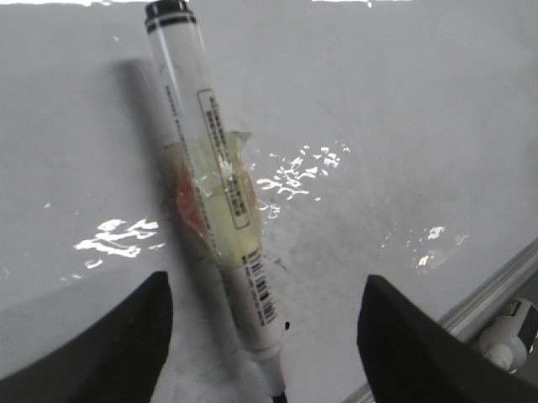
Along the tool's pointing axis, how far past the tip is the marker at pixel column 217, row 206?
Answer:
2.0 centimetres or so.
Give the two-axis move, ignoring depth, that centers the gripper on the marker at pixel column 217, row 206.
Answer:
The offset is 1.5 centimetres left and 2.1 centimetres up.
